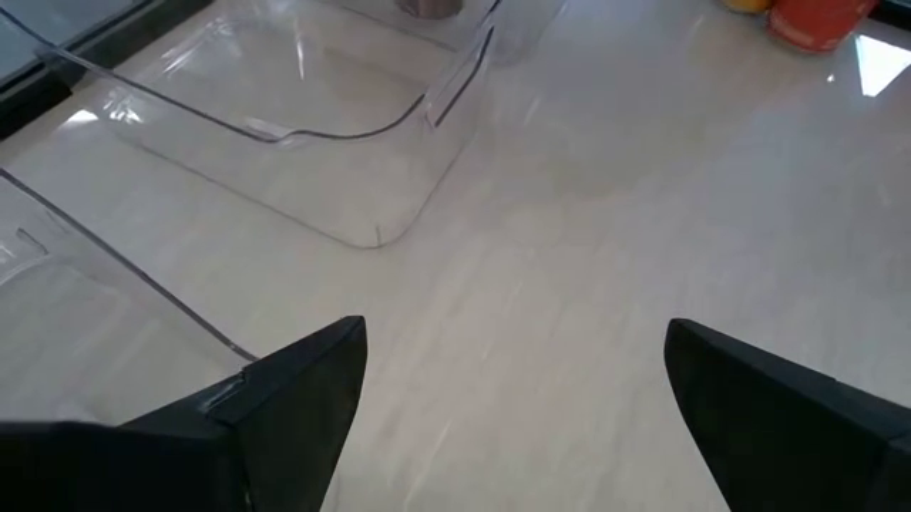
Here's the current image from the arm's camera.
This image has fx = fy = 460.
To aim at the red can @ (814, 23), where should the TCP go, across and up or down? Right: 11.2 inches / up: 4.4 inches
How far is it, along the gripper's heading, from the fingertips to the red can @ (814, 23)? 13.0 inches
